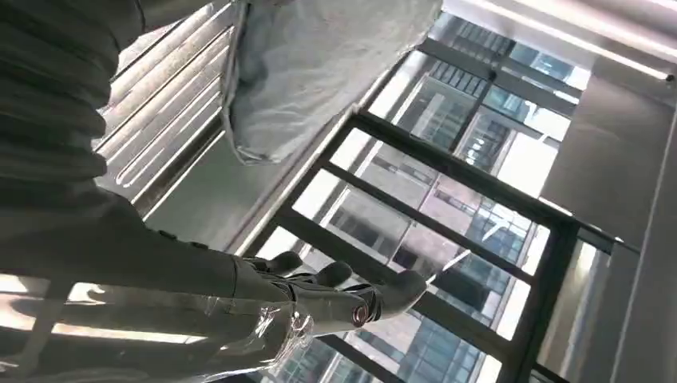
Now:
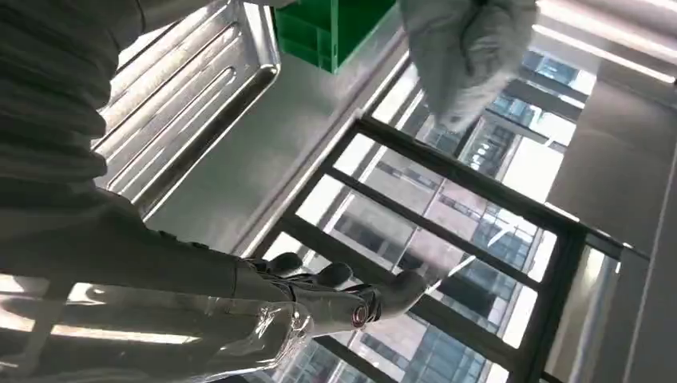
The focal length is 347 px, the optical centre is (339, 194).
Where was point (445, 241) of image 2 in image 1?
[440, 235]
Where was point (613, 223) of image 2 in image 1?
[605, 217]
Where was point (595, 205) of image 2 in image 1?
[588, 200]
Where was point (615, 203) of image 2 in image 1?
[607, 198]
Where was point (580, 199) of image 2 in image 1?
[574, 194]
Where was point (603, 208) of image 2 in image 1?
[596, 203]
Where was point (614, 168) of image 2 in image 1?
[607, 164]
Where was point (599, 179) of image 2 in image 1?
[592, 174]
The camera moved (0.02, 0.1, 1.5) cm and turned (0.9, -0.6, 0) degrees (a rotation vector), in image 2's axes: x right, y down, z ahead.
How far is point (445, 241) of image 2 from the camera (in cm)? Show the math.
Same point in image 1: (440, 235)
Lens distortion: small
With the camera's turn undone = (440, 235) rotated by (-0.9, 0.6, 0) degrees = (444, 241)
Shift in x = 444 − 445 = -1 px, too small to triangulate
Estimated depth ≈ 311.0 cm
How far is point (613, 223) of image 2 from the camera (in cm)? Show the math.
Same point in image 1: (605, 217)
Lens distortion: small
With the camera's turn undone = (605, 217) rotated by (-0.9, 0.6, 0) degrees = (611, 223)
Shift in x = 611 − 613 = -2 px, too small to triangulate
Estimated depth ≈ 295.5 cm
